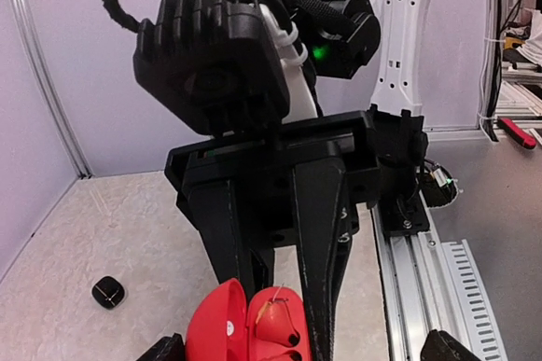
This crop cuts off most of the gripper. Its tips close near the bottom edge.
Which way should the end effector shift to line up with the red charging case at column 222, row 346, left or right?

left

